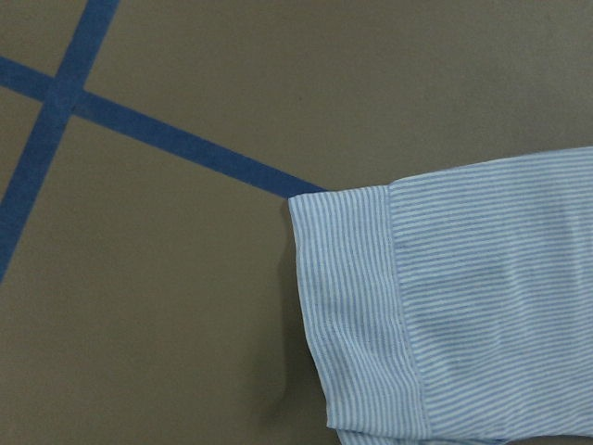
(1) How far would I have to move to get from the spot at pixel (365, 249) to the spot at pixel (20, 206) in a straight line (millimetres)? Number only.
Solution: 131
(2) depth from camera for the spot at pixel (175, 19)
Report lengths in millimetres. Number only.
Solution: 164
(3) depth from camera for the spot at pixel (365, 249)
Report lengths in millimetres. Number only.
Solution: 181
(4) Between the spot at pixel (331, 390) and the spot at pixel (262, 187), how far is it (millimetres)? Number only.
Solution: 85
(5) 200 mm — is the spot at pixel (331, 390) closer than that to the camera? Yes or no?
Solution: yes
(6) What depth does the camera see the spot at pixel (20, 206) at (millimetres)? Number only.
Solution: 152
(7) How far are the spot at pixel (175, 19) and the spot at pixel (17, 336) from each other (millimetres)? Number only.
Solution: 130
